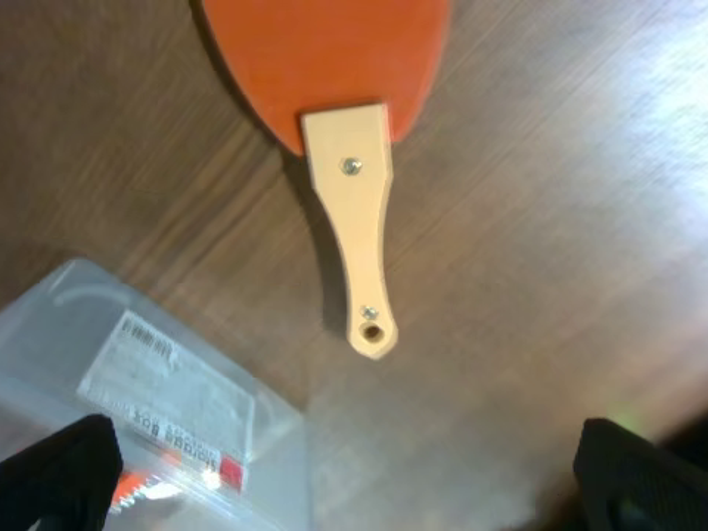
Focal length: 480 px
As shown by the wrist cam, the gripper reaches the wooden handle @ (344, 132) in aim by moving up.
Compared with the jaws, the container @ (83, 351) is off to the left.
To be in line with the orange scraper, the fingertips should slide 0.5 centimeters left.
Along the gripper's pointing direction, the container lies ahead of the fingertips by 8.6 centimeters.
Only counting the approach direction, the orange scraper is forward of the fingertip plane by 14.2 centimeters.
